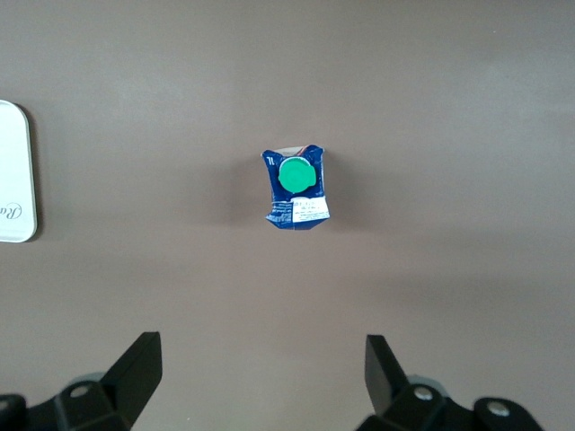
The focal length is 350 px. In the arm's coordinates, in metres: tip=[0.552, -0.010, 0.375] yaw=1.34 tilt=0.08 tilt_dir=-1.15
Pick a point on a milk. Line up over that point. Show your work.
Milk: at (296, 189)
Spot straight below the gripper: (295, 215)
Offset right in the image: about 0.009 m
Offset up in the image: about 0.058 m
Image right, in the arm's axes = (cos(yaw), sin(yaw)) = (cos(1.34), sin(1.34)) = (0.229, 0.973)
Image up, in the arm's axes = (-sin(yaw), cos(yaw)) = (-0.973, 0.229)
Move = offset right * image right + offset up * image up = 0.009 * (0.229, 0.973) + 0.058 * (-0.973, 0.229) = (-0.054, 0.022) m
Goal = tip + move = (0.552, -0.010) + (-0.054, 0.022) = (0.498, 0.012) m
Distance to move = sqrt((-0.054)^2 + 0.022^2) = 0.058 m
Already lined up (within 0.02 m)? 0.058 >= 0.02, so no
